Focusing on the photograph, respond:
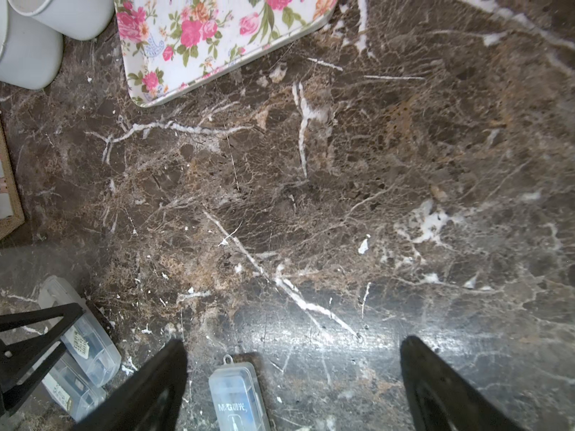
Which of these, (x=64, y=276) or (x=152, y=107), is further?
(x=64, y=276)

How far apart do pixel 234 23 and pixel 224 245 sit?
182 mm

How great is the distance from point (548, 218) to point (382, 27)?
15.6cm

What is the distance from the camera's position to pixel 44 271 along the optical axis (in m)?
0.343

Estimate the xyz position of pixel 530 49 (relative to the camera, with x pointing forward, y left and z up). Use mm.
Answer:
(139, -144, 91)

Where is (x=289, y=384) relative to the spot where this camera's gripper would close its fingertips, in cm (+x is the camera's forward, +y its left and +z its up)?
(11.4, 0.1, -8.6)

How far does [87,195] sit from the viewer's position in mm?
300

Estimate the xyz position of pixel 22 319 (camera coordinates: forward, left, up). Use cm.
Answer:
(24.7, 26.3, -9.7)

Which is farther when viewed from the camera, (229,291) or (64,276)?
(64,276)

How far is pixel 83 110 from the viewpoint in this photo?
295 millimetres

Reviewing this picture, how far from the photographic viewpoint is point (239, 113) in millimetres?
214

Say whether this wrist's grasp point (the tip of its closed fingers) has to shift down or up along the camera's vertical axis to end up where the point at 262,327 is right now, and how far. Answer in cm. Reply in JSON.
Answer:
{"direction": "down", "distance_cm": 4.3}

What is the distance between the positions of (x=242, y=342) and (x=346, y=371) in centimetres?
9.6

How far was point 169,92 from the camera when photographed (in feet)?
0.782

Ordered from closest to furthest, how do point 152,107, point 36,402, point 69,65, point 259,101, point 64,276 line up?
point 259,101 < point 152,107 < point 69,65 < point 64,276 < point 36,402

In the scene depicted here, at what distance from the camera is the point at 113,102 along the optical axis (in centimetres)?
27.5

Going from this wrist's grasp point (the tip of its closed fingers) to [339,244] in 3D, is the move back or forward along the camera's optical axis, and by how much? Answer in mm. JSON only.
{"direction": "forward", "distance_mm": 92}

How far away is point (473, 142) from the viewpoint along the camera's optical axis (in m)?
0.152

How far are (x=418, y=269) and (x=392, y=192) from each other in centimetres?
5.3

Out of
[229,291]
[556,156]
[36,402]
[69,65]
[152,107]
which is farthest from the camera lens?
[36,402]

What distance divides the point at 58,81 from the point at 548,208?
1.636 ft

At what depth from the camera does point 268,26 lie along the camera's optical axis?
19.7cm

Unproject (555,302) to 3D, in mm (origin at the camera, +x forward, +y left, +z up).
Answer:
(140, -160, -48)

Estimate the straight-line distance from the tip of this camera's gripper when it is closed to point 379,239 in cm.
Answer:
10.9

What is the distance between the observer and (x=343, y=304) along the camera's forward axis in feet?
0.619

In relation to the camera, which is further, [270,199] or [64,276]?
[64,276]

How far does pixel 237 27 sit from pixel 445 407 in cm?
25.9
